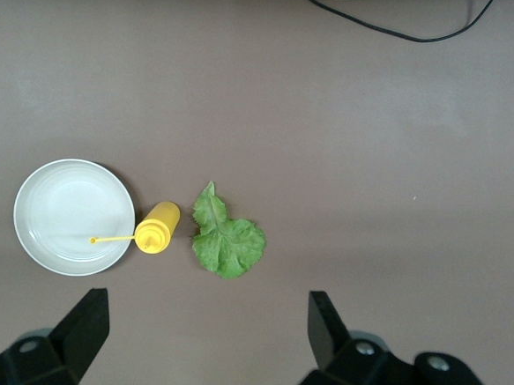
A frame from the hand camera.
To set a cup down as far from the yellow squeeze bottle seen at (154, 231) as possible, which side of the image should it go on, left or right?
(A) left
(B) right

B

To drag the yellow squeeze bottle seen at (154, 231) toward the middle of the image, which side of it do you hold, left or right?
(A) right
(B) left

A

